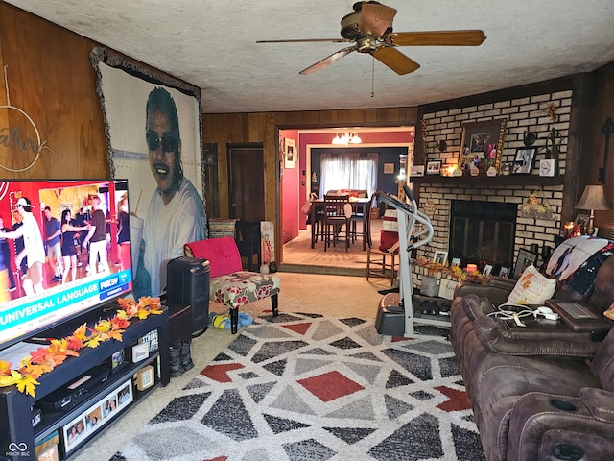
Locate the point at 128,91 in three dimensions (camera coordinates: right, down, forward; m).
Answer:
(-1.36, -1.06, 3.05)

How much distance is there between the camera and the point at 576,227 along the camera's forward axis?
3.38m

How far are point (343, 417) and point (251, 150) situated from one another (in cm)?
436

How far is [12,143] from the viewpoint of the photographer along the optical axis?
214cm

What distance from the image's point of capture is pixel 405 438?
216cm

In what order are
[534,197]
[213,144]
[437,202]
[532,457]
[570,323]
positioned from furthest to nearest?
[213,144], [437,202], [534,197], [570,323], [532,457]

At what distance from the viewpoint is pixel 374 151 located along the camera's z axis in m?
11.9

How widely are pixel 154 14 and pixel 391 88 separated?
2.56m

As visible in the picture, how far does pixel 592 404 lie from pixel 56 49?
3.26m

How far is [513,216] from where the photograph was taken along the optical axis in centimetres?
429

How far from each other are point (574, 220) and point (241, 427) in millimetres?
3356

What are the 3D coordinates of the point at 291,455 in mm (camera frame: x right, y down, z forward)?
(-80, 1133, 2016)

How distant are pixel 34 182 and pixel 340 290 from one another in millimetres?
3629

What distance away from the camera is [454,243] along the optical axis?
16.2 feet

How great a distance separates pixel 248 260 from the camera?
19.0 ft

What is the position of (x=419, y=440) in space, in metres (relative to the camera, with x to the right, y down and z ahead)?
(0.60, 1.12, 2.14)

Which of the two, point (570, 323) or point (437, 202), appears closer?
point (570, 323)

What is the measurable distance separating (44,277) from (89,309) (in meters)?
0.38

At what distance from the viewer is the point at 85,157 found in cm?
269

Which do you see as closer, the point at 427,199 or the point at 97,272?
the point at 97,272

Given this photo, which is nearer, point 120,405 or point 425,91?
point 120,405

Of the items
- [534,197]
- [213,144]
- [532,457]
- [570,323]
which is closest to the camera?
[532,457]

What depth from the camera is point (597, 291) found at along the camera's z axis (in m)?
2.44
